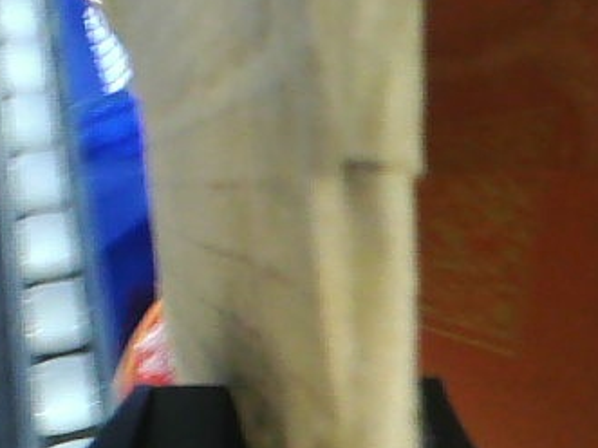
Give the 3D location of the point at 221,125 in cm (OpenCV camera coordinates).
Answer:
(-1.0, -1.3, 11.2)

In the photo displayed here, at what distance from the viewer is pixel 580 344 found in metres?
0.164

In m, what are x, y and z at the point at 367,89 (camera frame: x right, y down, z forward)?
(0.005, -0.010, 0.066)

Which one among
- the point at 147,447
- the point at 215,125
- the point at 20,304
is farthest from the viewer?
the point at 20,304

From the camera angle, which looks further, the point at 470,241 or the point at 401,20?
the point at 470,241

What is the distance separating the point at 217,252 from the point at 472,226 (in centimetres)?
8.9

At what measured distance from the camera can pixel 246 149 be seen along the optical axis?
0.327 ft

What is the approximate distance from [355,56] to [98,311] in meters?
0.328

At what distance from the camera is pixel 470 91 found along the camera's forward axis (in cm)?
19.1

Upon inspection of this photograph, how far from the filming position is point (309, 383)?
0.079 metres

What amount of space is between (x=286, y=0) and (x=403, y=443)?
0.038 metres

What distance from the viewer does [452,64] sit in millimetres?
198

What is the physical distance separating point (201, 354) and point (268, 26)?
0.065m

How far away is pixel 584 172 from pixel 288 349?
9.2 centimetres

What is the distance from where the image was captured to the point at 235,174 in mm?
107

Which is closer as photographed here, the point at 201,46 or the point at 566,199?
the point at 201,46

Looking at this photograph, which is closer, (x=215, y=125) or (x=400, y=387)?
(x=400, y=387)

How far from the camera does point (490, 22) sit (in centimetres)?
18.1

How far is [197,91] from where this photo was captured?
125mm

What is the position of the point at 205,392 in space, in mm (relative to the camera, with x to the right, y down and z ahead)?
(-11, 19, 103)

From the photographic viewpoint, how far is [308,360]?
0.258ft

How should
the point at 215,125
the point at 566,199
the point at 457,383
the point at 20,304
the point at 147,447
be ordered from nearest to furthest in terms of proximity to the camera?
the point at 147,447 < the point at 215,125 < the point at 566,199 < the point at 457,383 < the point at 20,304

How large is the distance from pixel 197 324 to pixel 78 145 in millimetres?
278
